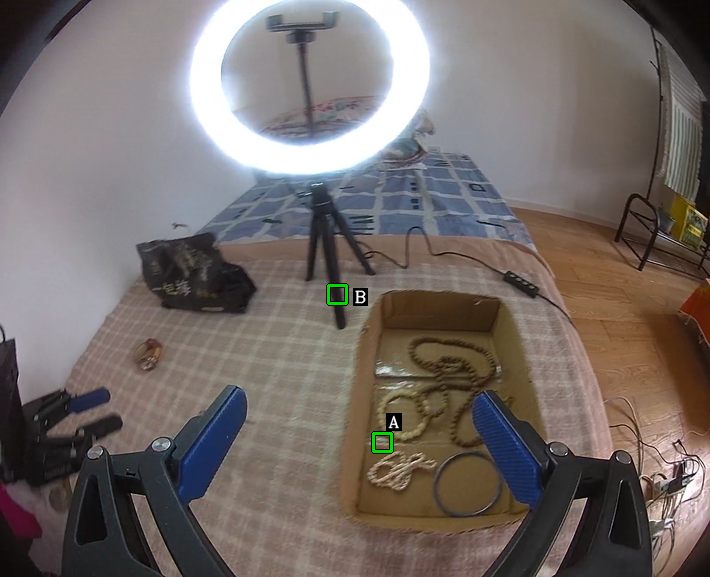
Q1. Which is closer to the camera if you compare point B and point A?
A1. Point A

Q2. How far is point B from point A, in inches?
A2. 8.4in

